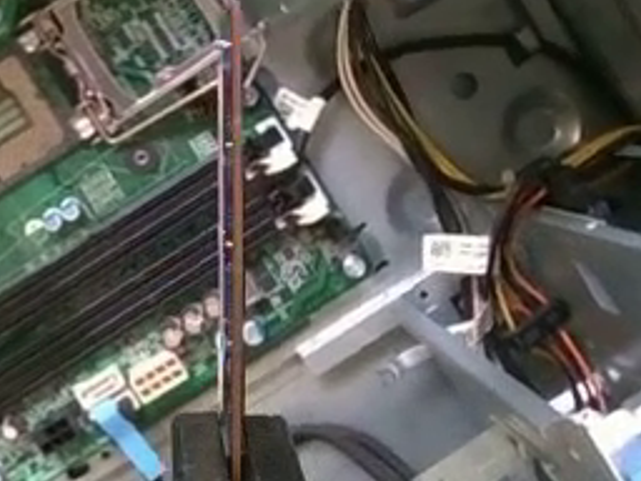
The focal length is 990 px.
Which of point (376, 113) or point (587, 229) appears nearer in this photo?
point (587, 229)

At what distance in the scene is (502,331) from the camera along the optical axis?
1.162 feet

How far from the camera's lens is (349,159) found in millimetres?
367

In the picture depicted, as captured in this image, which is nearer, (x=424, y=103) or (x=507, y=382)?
(x=507, y=382)

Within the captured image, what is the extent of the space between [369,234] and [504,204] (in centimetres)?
5.6

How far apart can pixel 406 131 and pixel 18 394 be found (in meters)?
0.166

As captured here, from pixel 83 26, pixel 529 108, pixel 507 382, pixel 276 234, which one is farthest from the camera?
pixel 529 108

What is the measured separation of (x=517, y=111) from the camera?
377 millimetres

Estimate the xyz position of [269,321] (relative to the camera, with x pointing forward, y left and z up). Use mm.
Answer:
(361, 19, -29)

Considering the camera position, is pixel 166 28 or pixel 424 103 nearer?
pixel 166 28

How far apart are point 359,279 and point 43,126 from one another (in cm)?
12.5

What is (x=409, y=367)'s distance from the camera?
383mm

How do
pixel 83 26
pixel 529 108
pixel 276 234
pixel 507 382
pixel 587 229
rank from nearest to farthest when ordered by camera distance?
pixel 507 382
pixel 587 229
pixel 83 26
pixel 276 234
pixel 529 108

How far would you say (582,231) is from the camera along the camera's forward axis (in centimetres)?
29.9

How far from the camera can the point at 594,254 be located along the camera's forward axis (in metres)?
0.300

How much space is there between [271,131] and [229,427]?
0.613 ft

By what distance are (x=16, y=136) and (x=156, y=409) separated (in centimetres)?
10.8

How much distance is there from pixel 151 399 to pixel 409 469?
0.099 metres

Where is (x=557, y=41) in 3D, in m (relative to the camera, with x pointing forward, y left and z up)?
(0.376, -0.086, 0.074)

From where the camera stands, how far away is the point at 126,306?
0.345m

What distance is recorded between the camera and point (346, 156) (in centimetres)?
36.7

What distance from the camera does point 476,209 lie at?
36.9cm

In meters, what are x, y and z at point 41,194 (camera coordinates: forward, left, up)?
(0.339, 0.098, 0.016)
